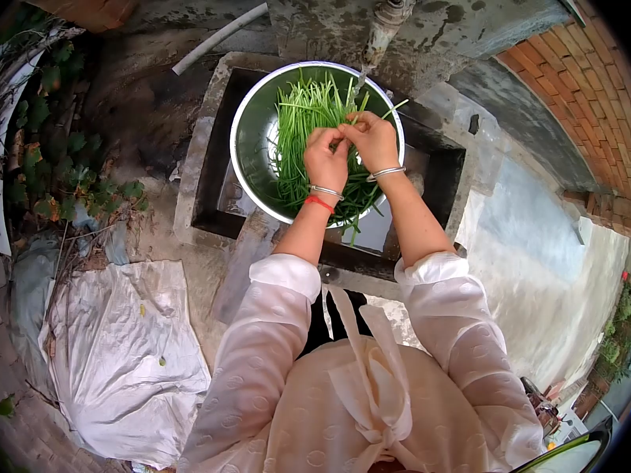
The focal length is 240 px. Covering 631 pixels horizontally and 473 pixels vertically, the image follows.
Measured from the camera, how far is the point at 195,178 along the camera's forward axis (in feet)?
1.842

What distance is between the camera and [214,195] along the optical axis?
0.702 meters

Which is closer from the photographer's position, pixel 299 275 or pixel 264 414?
pixel 264 414

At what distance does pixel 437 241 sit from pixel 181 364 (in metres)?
1.597

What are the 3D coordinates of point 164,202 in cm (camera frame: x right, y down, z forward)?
(-80.8, -18.8, 111.2)

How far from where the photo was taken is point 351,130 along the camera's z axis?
0.351 metres

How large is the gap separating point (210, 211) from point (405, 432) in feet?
2.385

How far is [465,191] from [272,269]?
587 mm

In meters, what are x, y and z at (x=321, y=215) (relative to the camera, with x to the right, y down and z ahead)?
(0.010, -0.032, 0.368)

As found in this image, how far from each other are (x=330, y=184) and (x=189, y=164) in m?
0.407

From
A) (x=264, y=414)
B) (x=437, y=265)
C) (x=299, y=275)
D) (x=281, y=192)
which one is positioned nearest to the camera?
(x=264, y=414)

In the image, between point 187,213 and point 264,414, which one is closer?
point 264,414

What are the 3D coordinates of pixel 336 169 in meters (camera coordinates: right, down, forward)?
(0.033, -0.103, 0.364)

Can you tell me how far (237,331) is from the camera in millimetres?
291

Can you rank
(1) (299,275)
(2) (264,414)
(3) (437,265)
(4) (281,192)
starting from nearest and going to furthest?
(2) (264,414) < (3) (437,265) < (1) (299,275) < (4) (281,192)

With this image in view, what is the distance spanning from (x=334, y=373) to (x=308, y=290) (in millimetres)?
127

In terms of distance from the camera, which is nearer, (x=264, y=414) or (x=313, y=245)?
(x=264, y=414)

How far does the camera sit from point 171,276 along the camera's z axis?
120.2cm

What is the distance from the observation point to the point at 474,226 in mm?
1092

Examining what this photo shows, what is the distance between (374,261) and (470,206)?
69.5cm

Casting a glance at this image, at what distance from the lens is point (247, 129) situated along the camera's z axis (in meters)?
0.444

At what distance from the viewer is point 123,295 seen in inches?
45.74

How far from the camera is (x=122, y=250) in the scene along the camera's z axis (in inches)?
43.85
